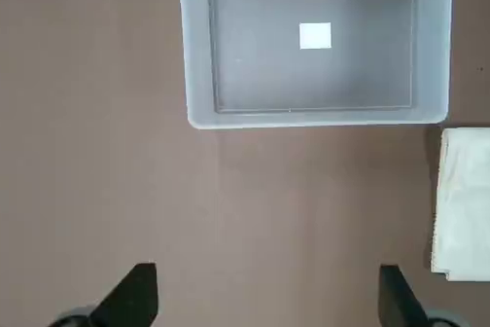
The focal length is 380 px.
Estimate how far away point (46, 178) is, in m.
0.587
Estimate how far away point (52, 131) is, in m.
0.576
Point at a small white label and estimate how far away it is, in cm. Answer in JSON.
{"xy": [315, 35], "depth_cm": 55.3}
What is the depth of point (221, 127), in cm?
47.9
